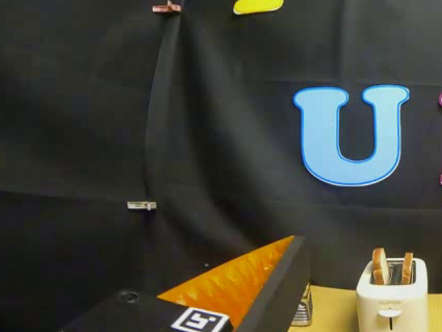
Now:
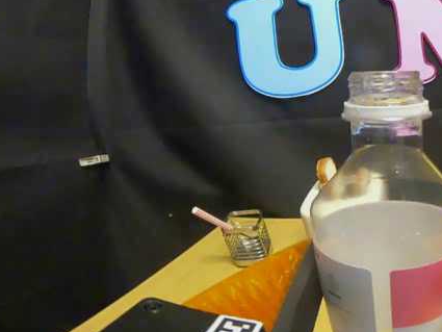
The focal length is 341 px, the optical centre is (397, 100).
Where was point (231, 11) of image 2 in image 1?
[298, 98]
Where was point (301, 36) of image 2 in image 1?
[362, 133]
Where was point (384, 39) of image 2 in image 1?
[438, 144]
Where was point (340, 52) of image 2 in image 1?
[397, 152]
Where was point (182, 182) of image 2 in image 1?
[227, 242]
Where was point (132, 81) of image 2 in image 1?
[190, 142]
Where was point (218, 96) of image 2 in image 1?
[276, 172]
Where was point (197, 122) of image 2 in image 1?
[250, 193]
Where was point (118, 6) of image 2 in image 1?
[183, 65]
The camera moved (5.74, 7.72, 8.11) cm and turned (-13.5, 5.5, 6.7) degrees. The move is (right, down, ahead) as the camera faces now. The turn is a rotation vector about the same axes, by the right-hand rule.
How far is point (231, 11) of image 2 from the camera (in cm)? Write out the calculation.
Same point in image 1: (298, 98)
Lens distortion: too large to triangulate
Depth ≈ 75.5 cm
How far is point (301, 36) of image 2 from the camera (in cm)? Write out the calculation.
Same point in image 1: (362, 133)
Lens distortion: too large to triangulate
Depth ≈ 77.8 cm
